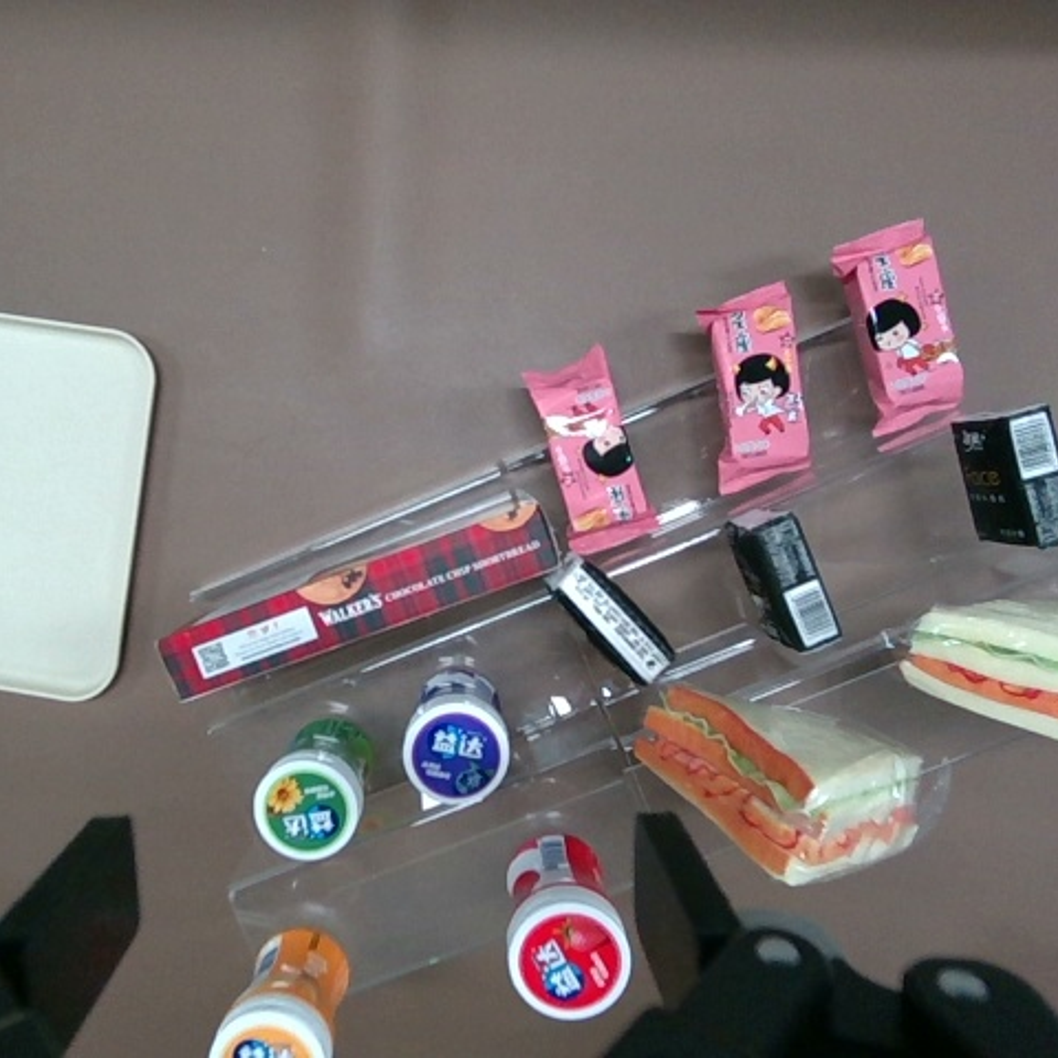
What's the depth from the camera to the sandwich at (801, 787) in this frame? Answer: 34.3 cm
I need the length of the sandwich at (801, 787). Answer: 14.3 cm
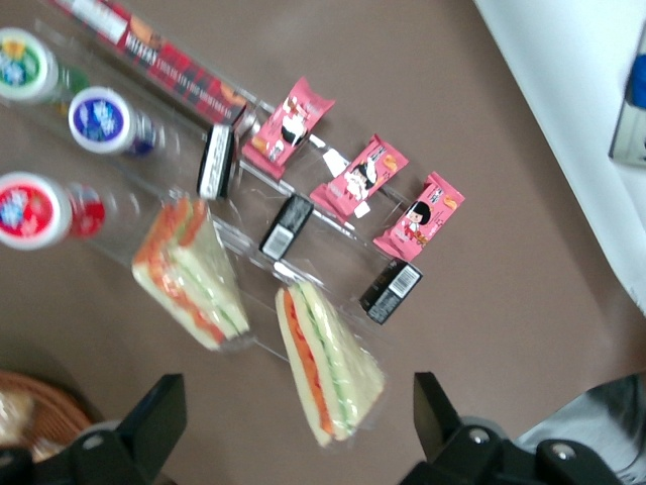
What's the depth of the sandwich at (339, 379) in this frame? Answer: 33.4 cm
